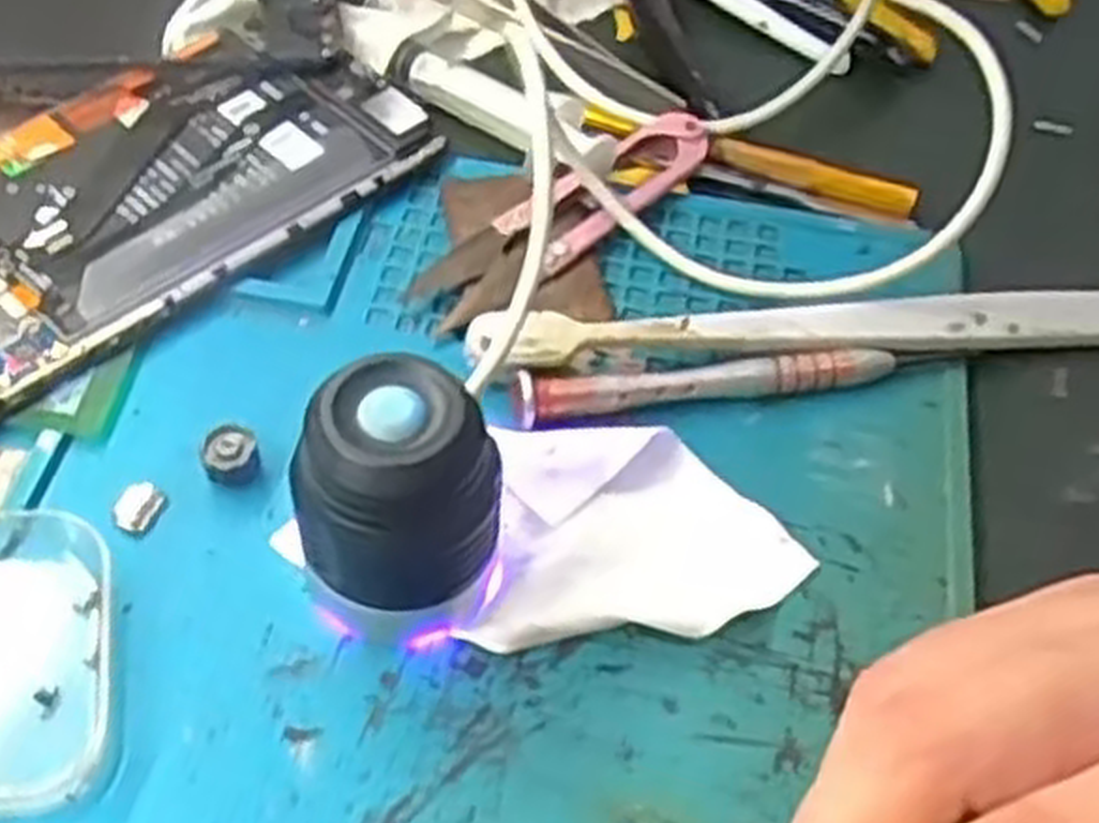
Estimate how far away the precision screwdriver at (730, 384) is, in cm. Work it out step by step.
Edge pixels: (517, 401), (896, 357)
Actual size across the view ~ 9.1 cm
Size in the image = sqrt((896 - 517)**2 + (401 - 357)**2) = 382 px
Focal length ~ 1240 px
Distance from the camera = focal length * actual size / size in the image = 1240 * 9.1 / 382 = 29.5 cm
